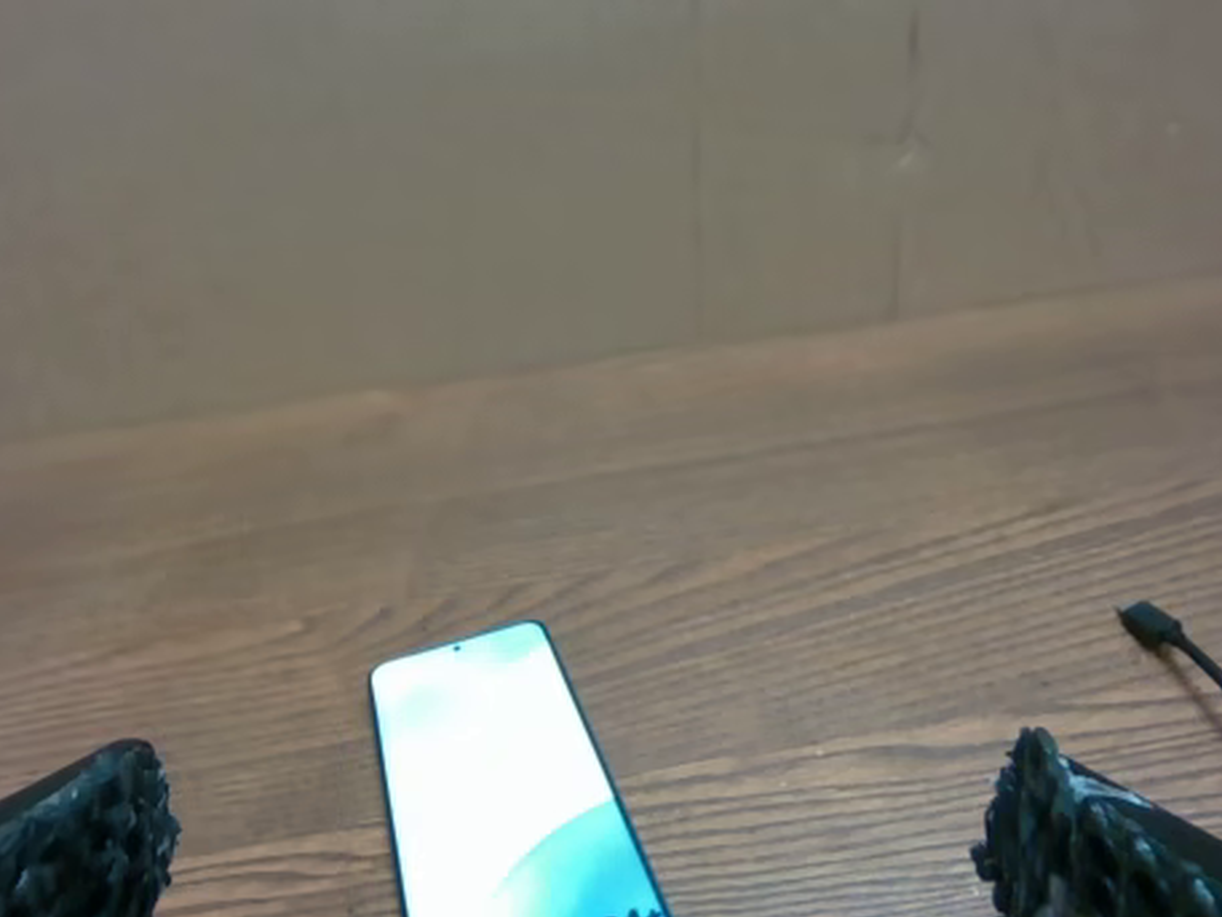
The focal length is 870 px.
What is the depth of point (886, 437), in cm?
49.1
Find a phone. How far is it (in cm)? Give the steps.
Position in the image: (525, 872)
Edges: (392, 823), (614, 789)
Size in pixels = √((614 - 392)² + (823 - 789)²) = 225 px
Real size ≈ 7.4 cm
Distance from the camera = focal length × real size / size in pixels = 870 × 7.4 / 225 = 28.6 cm
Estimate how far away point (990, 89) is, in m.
0.57
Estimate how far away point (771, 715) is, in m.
0.32
